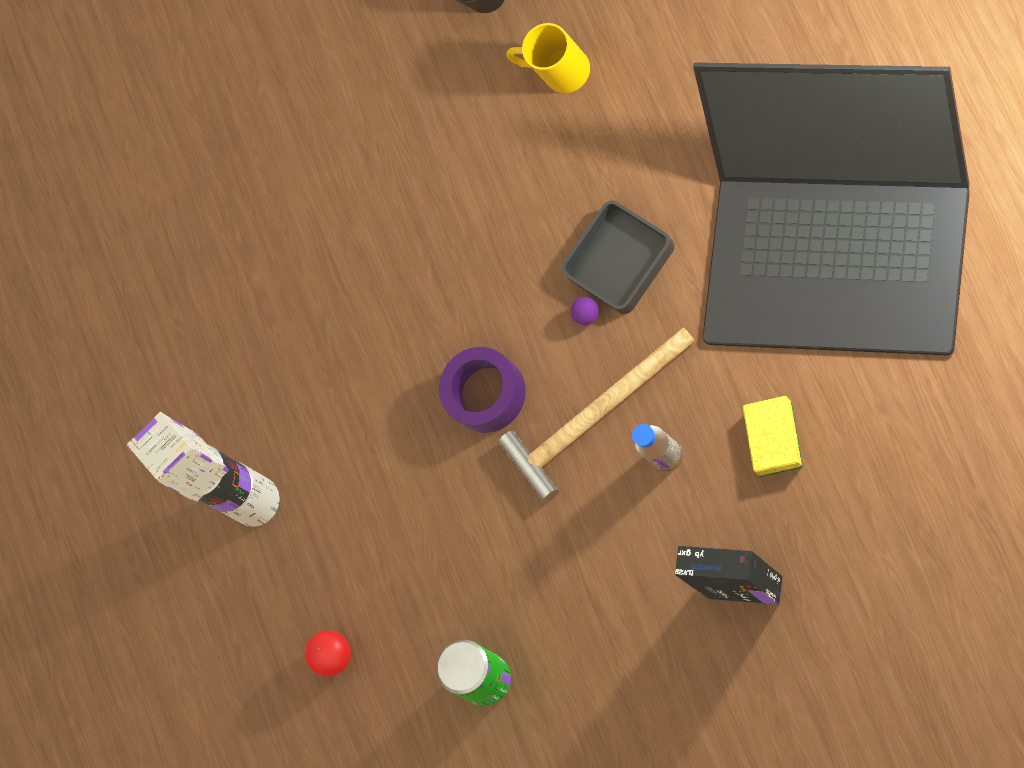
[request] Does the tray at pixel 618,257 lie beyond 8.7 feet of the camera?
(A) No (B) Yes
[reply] B
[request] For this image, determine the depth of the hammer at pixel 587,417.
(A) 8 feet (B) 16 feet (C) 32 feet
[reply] B
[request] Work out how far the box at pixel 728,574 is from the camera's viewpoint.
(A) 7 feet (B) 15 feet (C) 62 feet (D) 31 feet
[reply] B
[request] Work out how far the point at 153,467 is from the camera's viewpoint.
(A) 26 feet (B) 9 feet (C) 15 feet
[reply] C
